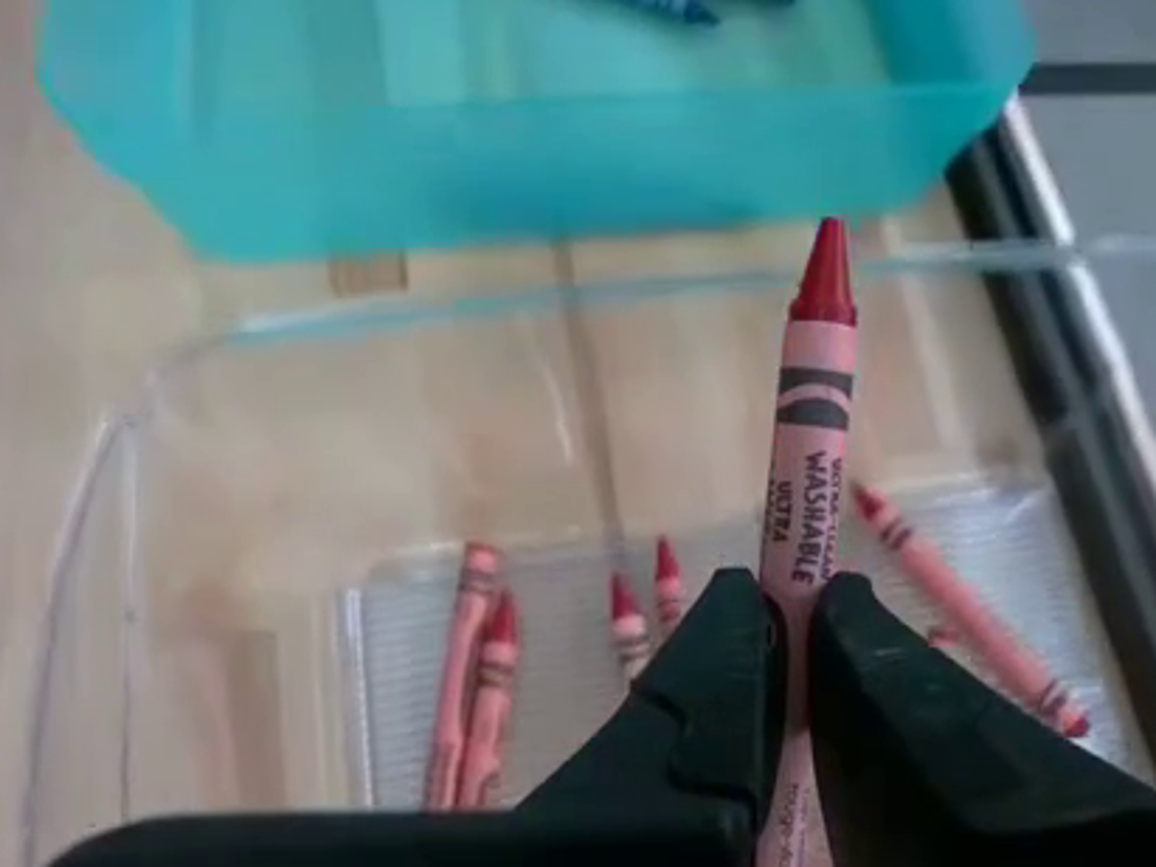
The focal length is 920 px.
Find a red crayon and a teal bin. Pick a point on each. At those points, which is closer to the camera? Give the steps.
Red crayon: pixel (803, 426), depth ≈ 10.0 cm
Teal bin: pixel (532, 114), depth ≈ 22.8 cm
Depths: 10.0 < 22.8
Closer: red crayon
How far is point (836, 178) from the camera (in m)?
0.282
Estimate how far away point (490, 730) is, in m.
0.226
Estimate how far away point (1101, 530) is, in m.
0.271
